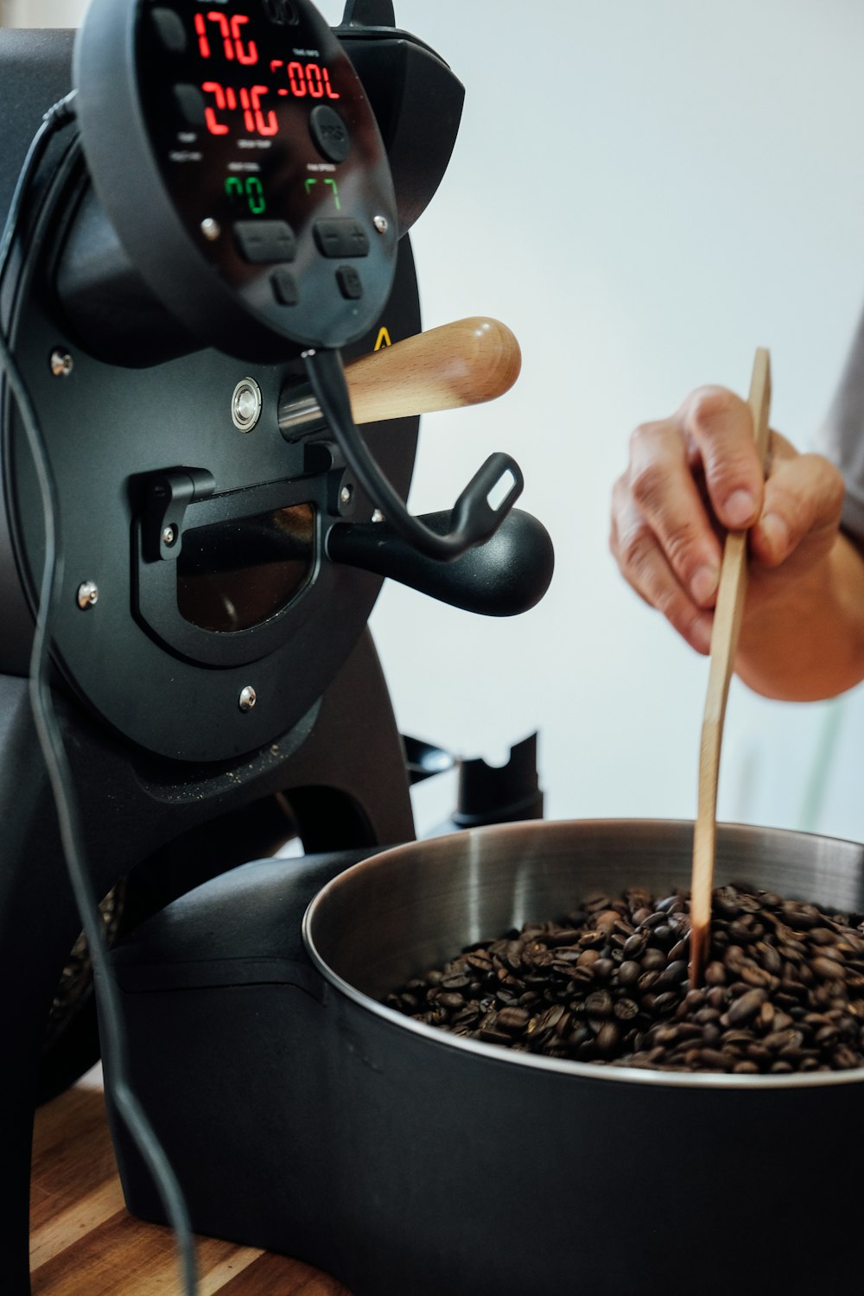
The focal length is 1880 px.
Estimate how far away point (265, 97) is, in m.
0.63
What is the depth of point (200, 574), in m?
0.77
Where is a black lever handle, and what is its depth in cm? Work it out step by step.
Location: (459, 577)
Opposite edges: (327, 546), (549, 574)
Apparent span = √((549 − 327)² + (574 − 546)²) = 224 px
Physical span ≈ 9.2 cm
Distance = focal length × physical span / apparent span = 1880 × 9.2 / 224 = 77.2 cm
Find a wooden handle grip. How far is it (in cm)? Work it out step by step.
Location: (434, 371)
Opposite edges: (350, 394), (518, 347)
Apparent span = √((518 − 350)² + (394 − 347)²) = 174 px
Physical span ≈ 6.3 cm
Distance = focal length × physical span / apparent span = 1880 × 6.3 / 174 = 68.1 cm
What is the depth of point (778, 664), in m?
1.18
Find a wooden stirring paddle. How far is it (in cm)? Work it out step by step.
Location: (721, 689)
Opposite edges: (689, 980), (762, 347)
Apparent span = √((762 − 689)² + (980 − 347)²) = 637 px
Physical span ≈ 27.4 cm
Distance = focal length × physical span / apparent span = 1880 × 27.4 / 637 = 80.9 cm
